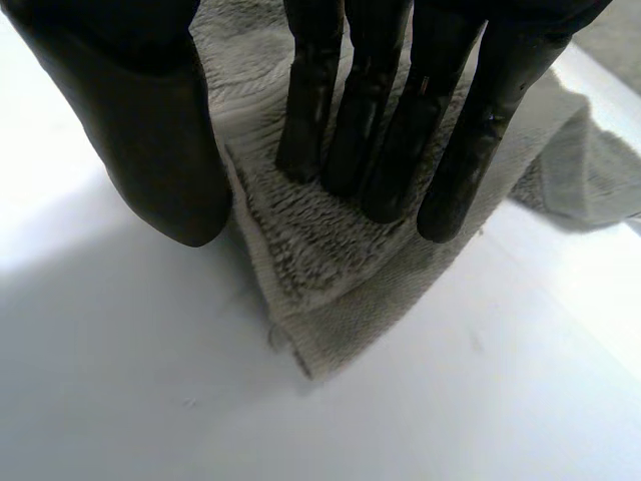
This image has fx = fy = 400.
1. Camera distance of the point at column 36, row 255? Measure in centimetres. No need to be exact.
11 cm.
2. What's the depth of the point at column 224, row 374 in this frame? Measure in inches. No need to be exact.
4 in.
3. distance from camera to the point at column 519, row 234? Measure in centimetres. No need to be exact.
18 cm.
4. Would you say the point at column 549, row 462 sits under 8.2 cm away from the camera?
No.
